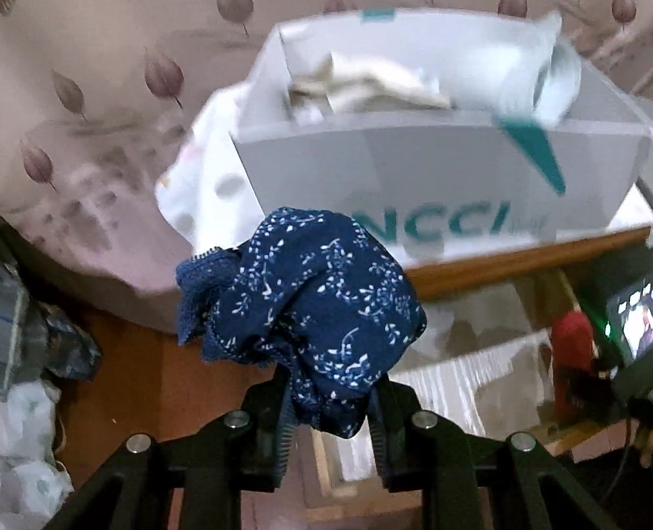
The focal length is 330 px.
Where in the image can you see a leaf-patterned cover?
(69, 61)

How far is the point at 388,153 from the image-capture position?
174 mm

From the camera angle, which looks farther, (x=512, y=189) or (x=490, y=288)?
(x=490, y=288)

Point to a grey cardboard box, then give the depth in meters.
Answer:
(388, 173), 0.186 meters

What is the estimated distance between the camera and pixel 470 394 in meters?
0.374

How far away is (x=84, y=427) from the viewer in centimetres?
67.3

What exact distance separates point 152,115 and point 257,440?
0.543m

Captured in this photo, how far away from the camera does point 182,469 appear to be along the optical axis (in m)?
0.060

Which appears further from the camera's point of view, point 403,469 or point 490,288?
point 490,288

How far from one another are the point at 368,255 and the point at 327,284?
1.6 centimetres

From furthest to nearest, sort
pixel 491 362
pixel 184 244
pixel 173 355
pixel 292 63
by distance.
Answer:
1. pixel 173 355
2. pixel 184 244
3. pixel 491 362
4. pixel 292 63

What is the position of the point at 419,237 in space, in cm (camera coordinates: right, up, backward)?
(6.8, 2.0, -23.3)

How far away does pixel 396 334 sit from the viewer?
0.095 m

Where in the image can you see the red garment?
(572,335)

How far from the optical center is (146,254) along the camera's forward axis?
1.858 ft

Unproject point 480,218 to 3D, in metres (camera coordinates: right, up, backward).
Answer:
(0.107, 0.033, -0.210)

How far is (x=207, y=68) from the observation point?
0.430m

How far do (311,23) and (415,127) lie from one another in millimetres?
225

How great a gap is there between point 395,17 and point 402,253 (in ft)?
0.835

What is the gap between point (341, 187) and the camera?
197 mm
